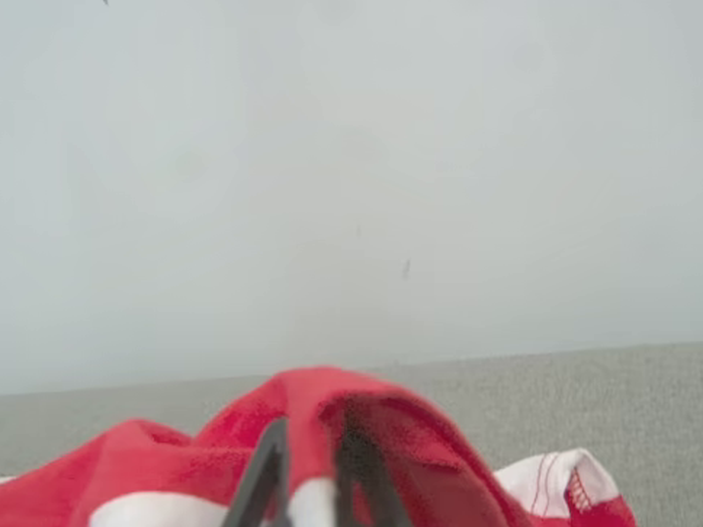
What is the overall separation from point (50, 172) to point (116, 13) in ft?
0.499

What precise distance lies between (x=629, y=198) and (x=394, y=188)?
0.171 meters

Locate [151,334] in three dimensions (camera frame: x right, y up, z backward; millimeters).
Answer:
(-192, -67, -679)

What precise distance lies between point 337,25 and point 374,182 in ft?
0.362

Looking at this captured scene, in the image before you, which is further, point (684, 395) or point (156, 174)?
point (156, 174)

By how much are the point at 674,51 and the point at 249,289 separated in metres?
0.365

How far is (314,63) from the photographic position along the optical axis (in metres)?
0.555

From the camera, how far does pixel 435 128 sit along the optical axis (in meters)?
0.548

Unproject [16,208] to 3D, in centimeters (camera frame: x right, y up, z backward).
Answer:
(-30.7, 5.0, -66.9)

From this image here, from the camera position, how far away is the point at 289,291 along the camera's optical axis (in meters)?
0.626

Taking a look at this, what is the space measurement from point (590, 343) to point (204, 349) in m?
0.346

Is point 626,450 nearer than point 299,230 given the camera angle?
Yes

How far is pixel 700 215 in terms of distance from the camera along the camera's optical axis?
0.518 metres

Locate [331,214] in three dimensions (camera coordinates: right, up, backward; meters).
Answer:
(-0.016, 0.038, -0.591)

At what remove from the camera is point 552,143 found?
52.9 centimetres

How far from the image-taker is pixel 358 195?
58.0cm

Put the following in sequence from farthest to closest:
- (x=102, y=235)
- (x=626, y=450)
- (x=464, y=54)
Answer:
(x=102, y=235) → (x=464, y=54) → (x=626, y=450)

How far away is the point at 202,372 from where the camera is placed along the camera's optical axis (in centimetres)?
67.6

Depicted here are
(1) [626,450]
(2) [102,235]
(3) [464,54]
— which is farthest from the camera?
(2) [102,235]

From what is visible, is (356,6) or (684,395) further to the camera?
(356,6)

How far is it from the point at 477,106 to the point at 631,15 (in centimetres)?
10.9

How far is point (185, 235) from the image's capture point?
632 mm

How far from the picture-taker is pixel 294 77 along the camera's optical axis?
56.3 cm
